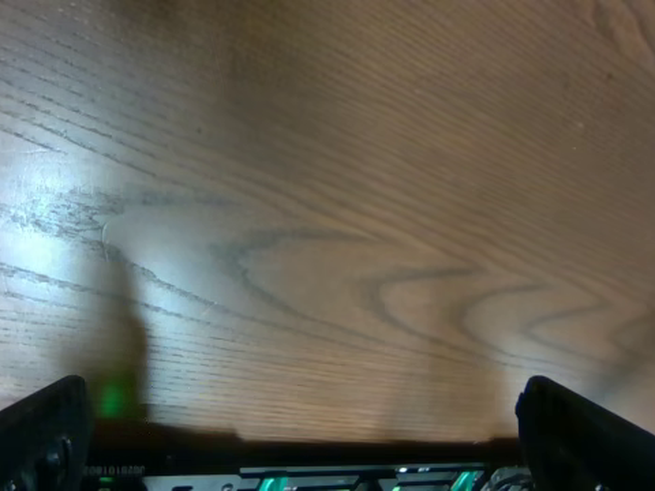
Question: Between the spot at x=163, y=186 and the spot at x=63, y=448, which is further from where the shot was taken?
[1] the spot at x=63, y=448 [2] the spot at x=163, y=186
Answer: 2

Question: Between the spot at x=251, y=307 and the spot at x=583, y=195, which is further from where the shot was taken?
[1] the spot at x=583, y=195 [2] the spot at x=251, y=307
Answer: 1

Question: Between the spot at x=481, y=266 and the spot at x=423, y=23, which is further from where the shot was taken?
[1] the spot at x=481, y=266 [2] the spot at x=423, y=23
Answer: 1

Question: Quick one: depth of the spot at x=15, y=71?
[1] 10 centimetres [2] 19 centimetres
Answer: 2

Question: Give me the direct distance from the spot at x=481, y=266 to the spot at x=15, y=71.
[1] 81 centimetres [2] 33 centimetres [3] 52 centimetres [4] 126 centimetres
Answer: 2

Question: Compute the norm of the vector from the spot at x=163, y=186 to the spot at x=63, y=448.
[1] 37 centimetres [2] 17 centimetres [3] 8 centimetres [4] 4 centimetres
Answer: 2

